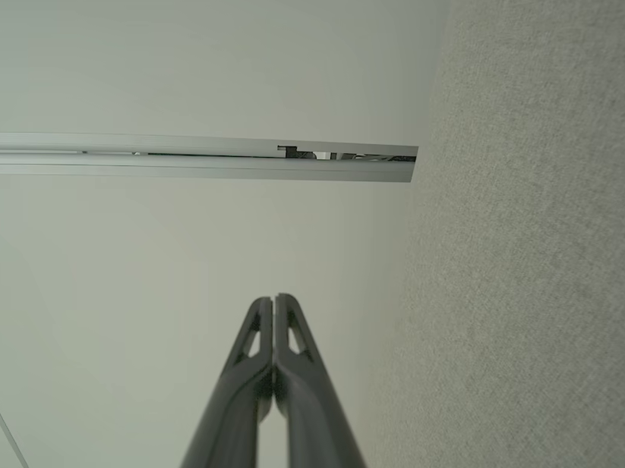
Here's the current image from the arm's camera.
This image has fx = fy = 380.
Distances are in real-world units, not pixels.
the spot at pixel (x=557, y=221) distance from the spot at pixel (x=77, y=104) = 511 millimeters
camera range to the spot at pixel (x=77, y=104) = 446 millimeters
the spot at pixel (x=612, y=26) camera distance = 167 millimeters
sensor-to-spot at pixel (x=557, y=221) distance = 191 millimeters
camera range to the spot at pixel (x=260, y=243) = 573 millimeters
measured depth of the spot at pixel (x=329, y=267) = 625 millimeters
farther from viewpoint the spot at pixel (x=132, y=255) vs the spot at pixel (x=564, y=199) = The spot at pixel (x=132, y=255)
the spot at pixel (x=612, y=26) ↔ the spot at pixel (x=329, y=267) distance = 489 millimeters
